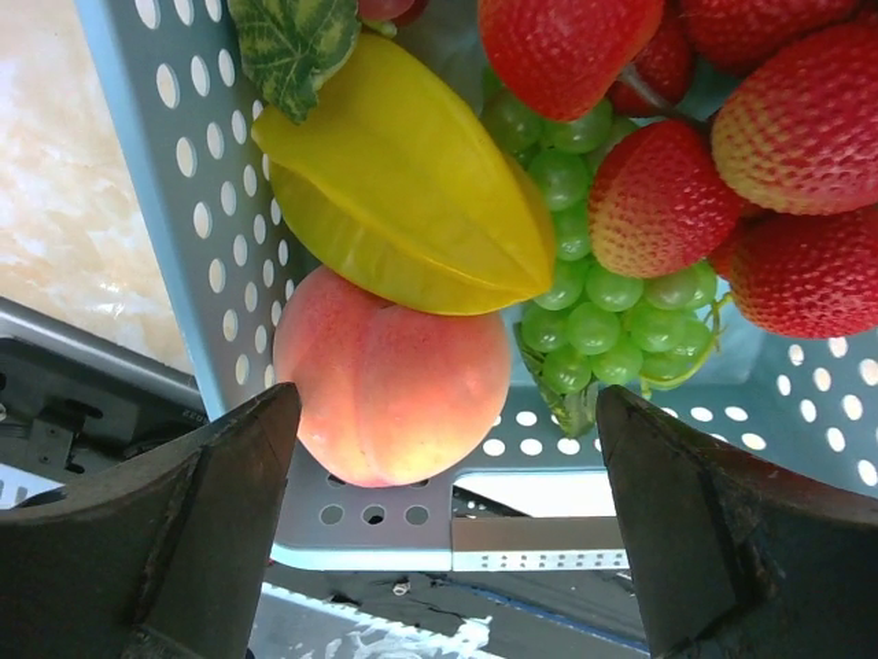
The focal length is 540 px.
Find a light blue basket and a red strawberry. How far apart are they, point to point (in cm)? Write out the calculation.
Light blue basket: at (788, 401), depth ≈ 21.1 cm
Red strawberry: at (663, 209), depth ≈ 12.6 cm
Gap in the image plane ≈ 10.2 cm
Depth gap = 21.1 - 12.6 = 8.5 cm
Total distance = √(gap in the image plane² + depth gap²) = √(10.2² + 8.5²) = 13.3 cm
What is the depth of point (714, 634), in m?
0.085
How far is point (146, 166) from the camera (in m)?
0.106
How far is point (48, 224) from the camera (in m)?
0.198
